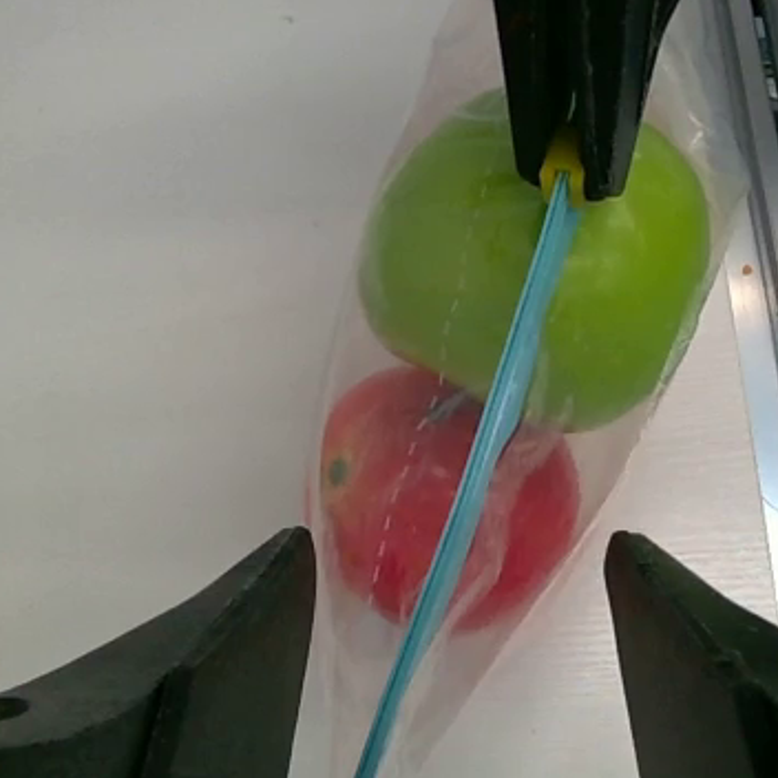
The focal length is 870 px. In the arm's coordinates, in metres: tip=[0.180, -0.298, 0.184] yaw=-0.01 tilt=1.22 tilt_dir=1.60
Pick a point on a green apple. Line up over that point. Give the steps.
Green apple: at (454, 228)
Going straight down, the gripper lands at: (522, 666)
Offset right in the picture ≈ -0.003 m
Offset up in the picture ≈ 0.065 m
Picture right, in the arm's axes = (cos(yaw), sin(yaw)) = (cos(-0.01), sin(-0.01)) = (1.000, -0.010)
Picture up, in the arm's axes = (-sin(yaw), cos(yaw)) = (0.010, 1.000)
Move = offset right · picture right + offset up · picture up = -0.003 · (1.000, -0.010) + 0.065 · (0.010, 1.000) = (-0.002, 0.065) m
Goal = tip + move = (0.180, -0.298) + (-0.002, 0.065) = (0.178, -0.233) m
Distance to move = √((-0.002)² + 0.065²) = 0.065 m
Lined up before moving (within 0.02 m)? 0.065 ≥ 0.02, so no
